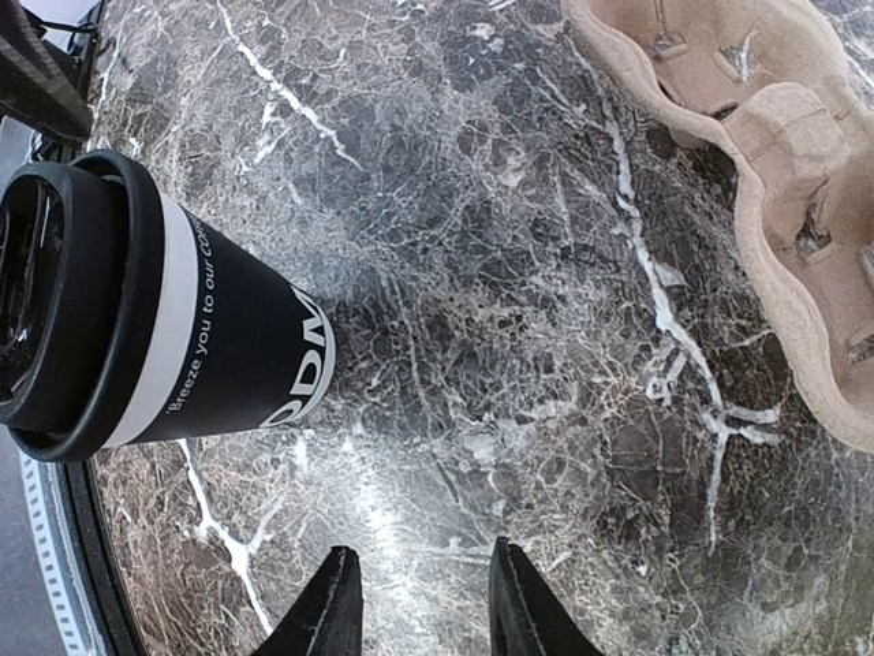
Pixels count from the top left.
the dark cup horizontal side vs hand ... left
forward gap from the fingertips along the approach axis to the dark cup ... 2.1 centimetres
